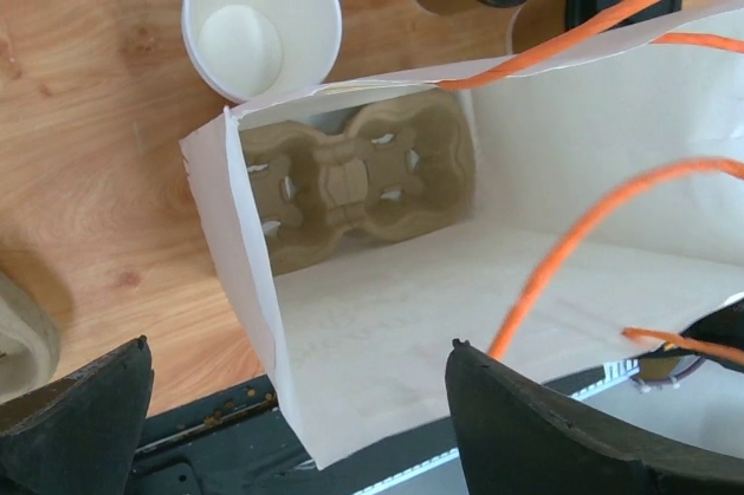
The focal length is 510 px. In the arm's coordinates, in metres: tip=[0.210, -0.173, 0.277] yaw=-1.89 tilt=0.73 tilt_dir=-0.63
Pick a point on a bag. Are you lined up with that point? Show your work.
Bag: at (634, 103)
Going straight down, the gripper lands at: (205, 243)
Gap right in the image ≈ 0.192 m
Gap up in the image ≈ 0.090 m
Image right, in the arm's axes = (cos(yaw), sin(yaw)) = (cos(-1.89), sin(-1.89)) = (-0.314, -0.949)
Image up, in the arm's axes = (-sin(yaw), cos(yaw)) = (0.949, -0.314)
Move = gap right × image right + gap up × image up = 0.192 × (-0.314, -0.949) + 0.090 × (0.949, -0.314) = (0.025, -0.210) m
Goal = tip + move = (0.210, -0.173) + (0.025, -0.210) = (0.235, -0.383) m
Length of the move = √(0.025² + (-0.210)²) = 0.211 m
Lined up (within 0.02 m)? 0.211 ≥ 0.02, so no
